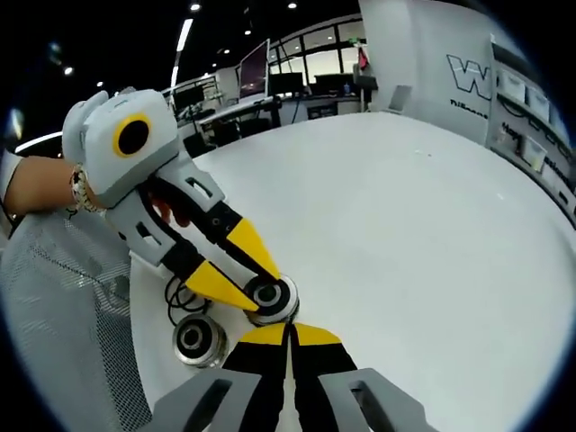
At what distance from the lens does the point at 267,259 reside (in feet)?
0.428

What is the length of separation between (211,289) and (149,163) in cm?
9.5

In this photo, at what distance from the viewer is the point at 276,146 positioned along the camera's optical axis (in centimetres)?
42.3

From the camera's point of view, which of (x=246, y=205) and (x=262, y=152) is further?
(x=262, y=152)

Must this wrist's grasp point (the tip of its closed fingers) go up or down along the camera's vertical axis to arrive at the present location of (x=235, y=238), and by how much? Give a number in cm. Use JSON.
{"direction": "up", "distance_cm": 5.6}

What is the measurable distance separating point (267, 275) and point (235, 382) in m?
0.087

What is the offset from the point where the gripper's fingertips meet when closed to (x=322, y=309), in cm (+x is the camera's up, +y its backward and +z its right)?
(0.2, -0.9, 2.0)

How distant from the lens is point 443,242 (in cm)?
15.7

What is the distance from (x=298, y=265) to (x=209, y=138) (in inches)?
134.49

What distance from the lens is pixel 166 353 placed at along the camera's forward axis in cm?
11.1

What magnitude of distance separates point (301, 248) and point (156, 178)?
0.469 feet

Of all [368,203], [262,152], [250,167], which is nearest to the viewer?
[368,203]

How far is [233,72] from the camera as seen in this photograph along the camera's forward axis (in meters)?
3.221

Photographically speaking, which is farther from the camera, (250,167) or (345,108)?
(345,108)

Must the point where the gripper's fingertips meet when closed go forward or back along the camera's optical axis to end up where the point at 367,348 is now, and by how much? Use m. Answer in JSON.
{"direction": "back", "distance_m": 0.020}

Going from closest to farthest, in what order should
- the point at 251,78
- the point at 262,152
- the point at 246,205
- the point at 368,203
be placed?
the point at 368,203 < the point at 246,205 < the point at 262,152 < the point at 251,78

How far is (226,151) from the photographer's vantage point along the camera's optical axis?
1.513ft

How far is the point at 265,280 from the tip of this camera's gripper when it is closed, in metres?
0.035

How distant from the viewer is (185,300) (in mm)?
151

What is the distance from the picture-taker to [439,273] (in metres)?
0.134

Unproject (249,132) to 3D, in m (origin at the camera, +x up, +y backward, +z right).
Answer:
(1.109, -1.948, -0.468)

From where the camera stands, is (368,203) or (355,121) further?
(355,121)

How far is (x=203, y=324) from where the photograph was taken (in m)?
0.114

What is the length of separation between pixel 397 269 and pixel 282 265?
104 millimetres

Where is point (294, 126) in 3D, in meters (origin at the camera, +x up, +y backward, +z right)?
(0.345, -0.572, 0.013)

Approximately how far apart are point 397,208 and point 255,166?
0.258m

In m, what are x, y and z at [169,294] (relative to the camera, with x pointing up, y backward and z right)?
(-0.066, -0.157, -0.122)
